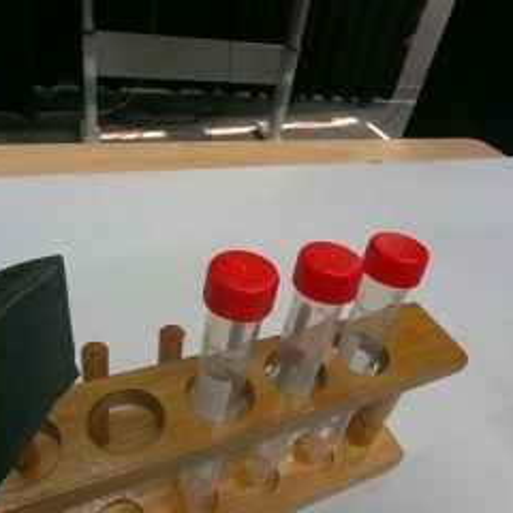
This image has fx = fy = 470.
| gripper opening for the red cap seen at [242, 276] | 0.020 meters. |
